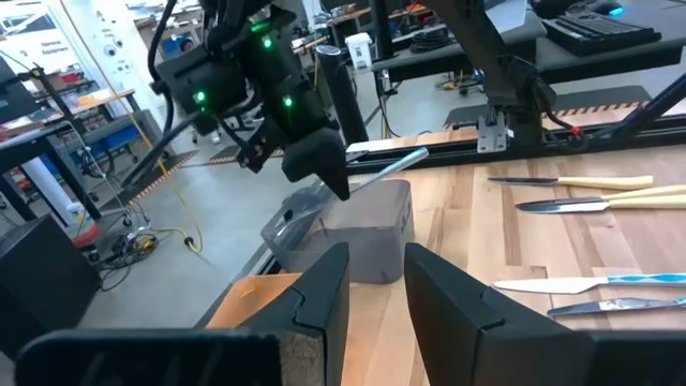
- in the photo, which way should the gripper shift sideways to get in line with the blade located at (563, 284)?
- right
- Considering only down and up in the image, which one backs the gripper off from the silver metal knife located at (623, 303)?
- up
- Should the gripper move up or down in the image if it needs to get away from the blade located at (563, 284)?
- up
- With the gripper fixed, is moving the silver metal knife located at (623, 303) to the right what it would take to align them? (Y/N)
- N
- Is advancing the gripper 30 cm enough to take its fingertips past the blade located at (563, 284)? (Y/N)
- Y
